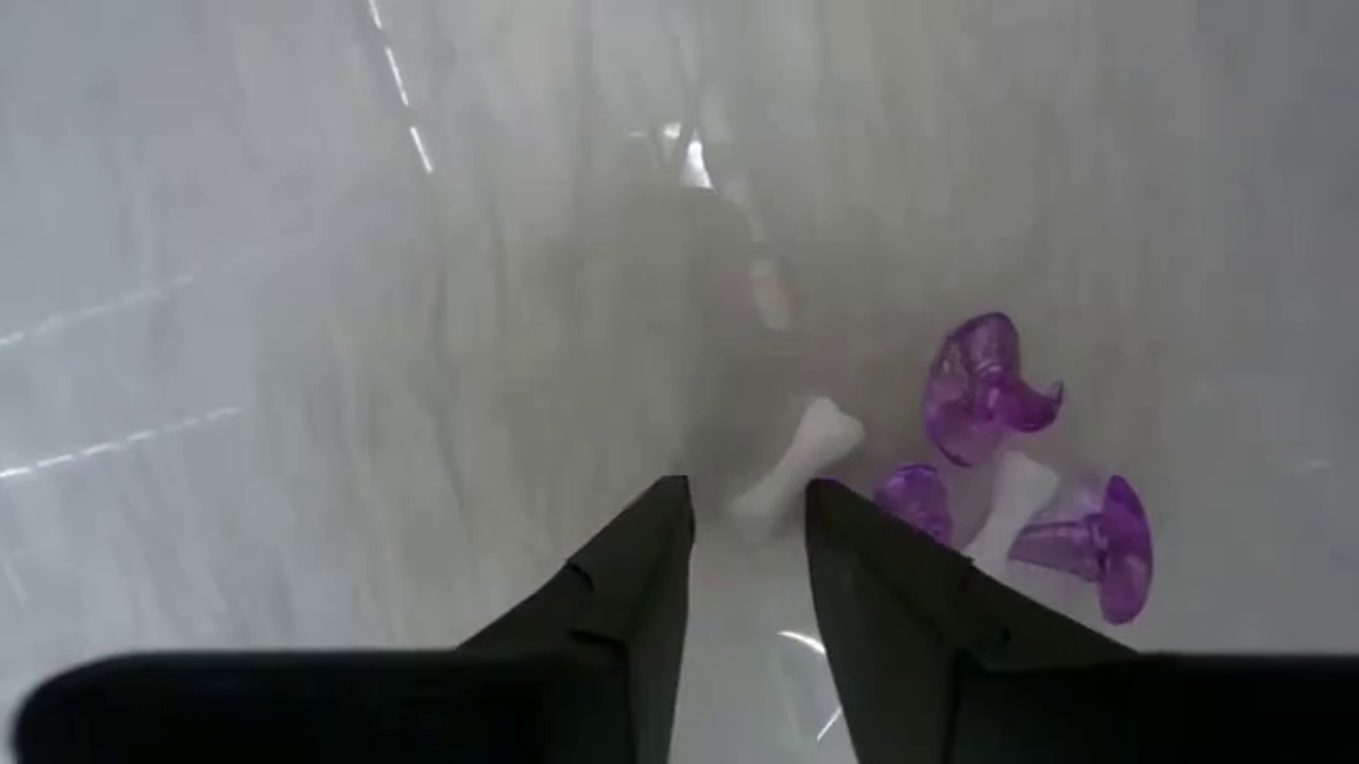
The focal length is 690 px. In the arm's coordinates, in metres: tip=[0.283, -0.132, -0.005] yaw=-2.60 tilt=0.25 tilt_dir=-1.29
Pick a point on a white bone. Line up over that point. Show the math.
White bone: pixel (797, 461)
Going straight down, the gripper lands at: (749, 508)
Offset right in the picture: about 0.007 m
Offset up in the picture: about 0.008 m
Picture right, in the arm's axes = (cos(yaw), sin(yaw)) = (cos(-2.60), sin(-2.60)) = (-0.857, -0.516)
Picture up, in the arm's axes = (-sin(yaw), cos(yaw)) = (0.516, -0.857)
Move = offset right * picture right + offset up * picture up = 0.007 * (-0.857, -0.516) + 0.008 * (0.516, -0.857) = (-0.002, -0.010) m
New position = tip + move = (0.283, -0.132) + (-0.002, -0.010) = (0.281, -0.142) m
Distance to move = sqrt((-0.002)^2 + (-0.010)^2) = 0.010 m
Lined up to begin with (within 0.02 m)? 0.010 < 0.02, so yes
